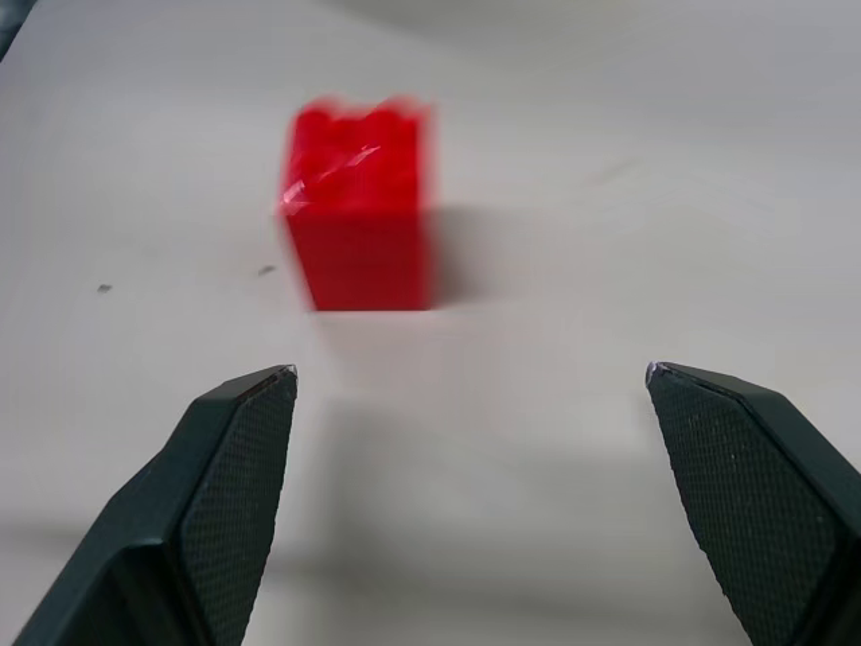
The red cube at column 358, row 201 — how wide is it in reality? Give it in m.
0.027 m
Quick question, how long is the red cube at column 358, row 201? Give it in m.
0.043 m
camera to the red cube at column 358, row 201 distance pls
Give it in m.
0.098 m
